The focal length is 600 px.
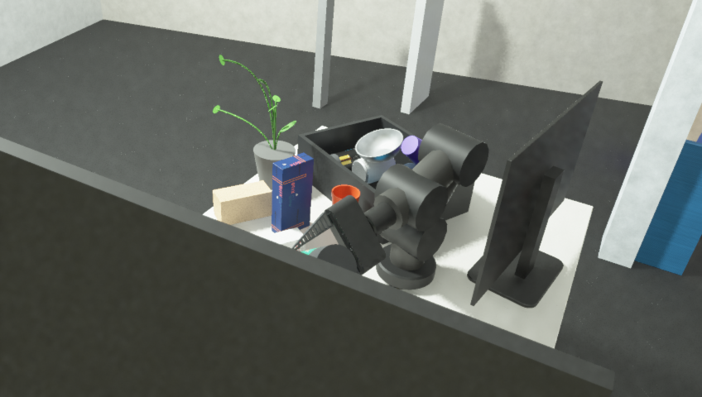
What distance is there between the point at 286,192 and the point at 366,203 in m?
0.21

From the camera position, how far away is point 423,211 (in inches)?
47.24

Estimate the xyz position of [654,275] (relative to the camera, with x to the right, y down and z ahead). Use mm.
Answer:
(1335, 340, 2640)

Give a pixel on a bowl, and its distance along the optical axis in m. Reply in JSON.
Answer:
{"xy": [379, 145], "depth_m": 1.706}

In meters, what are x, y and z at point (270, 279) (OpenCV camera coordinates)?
(-0.072, 0.072, 0.538)

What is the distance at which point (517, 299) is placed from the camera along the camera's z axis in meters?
1.32

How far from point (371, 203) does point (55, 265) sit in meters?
0.87

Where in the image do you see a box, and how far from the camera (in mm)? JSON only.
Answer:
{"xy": [242, 203], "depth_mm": 1471}

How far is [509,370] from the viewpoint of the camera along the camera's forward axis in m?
0.46

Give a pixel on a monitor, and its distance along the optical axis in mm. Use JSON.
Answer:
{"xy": [531, 209], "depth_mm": 1293}

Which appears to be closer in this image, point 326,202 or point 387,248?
point 387,248

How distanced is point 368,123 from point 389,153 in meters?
0.23

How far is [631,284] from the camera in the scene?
2.57 metres

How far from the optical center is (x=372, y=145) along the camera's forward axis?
1707mm

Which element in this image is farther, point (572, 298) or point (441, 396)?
point (572, 298)

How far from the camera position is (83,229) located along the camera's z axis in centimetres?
63.5

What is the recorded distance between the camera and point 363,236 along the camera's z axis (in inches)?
45.52

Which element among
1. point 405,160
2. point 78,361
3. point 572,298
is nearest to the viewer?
point 78,361

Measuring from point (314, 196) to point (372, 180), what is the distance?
0.561ft

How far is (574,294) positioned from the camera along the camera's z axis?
97.94 inches
